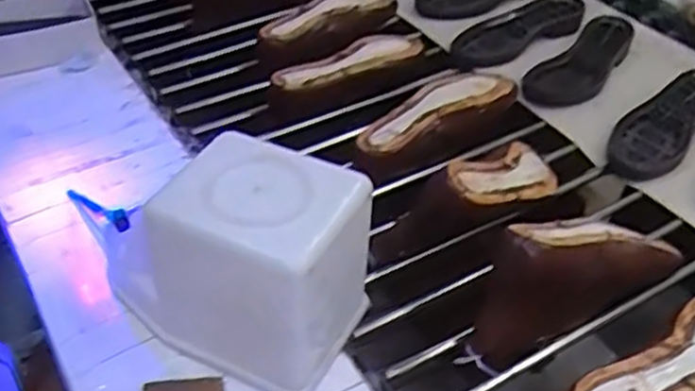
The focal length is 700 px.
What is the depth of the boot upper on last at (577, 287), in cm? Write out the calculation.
Endpoints: (456, 363), (666, 243)
Physical size ~ 24.2 cm
Apparent size = sqrt((666 - 456)**2 + (363 - 243)**2) = 242 px
Distance from the camera = focal length * physical size / apparent size = 700 * 24.2 / 242 = 70.0 cm
